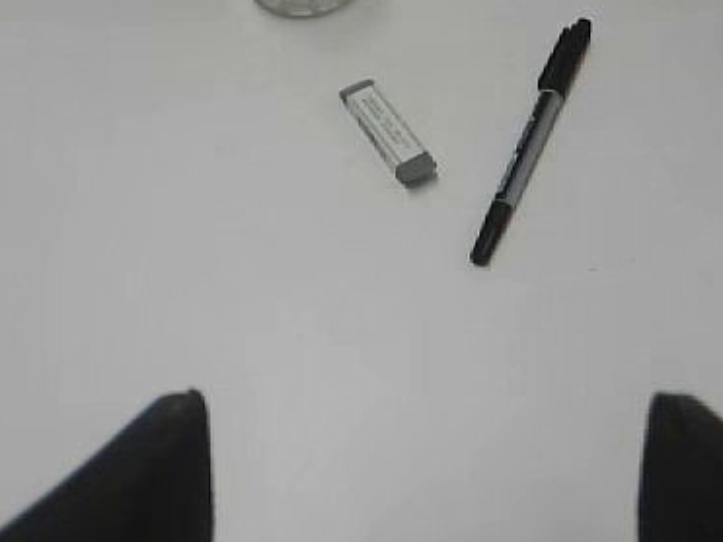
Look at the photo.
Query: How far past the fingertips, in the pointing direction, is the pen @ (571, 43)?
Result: 34 cm
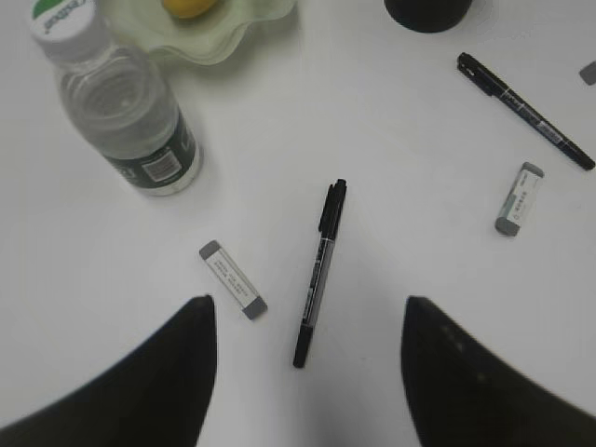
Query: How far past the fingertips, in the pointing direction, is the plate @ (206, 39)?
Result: 31 cm
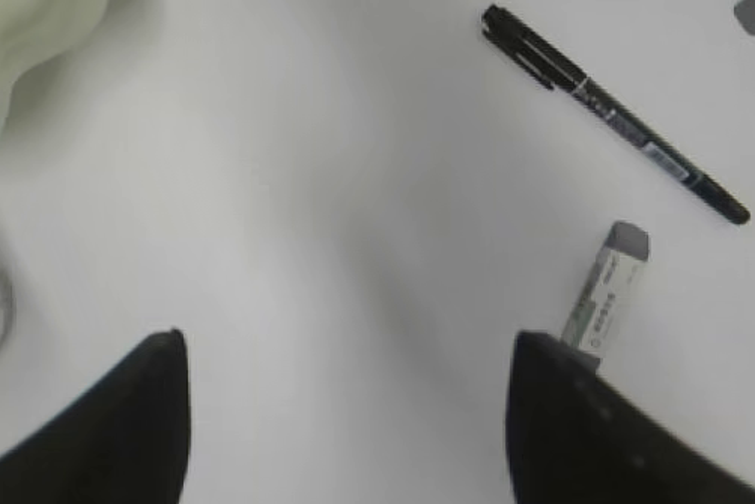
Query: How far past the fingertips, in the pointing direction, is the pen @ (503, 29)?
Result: 20 cm
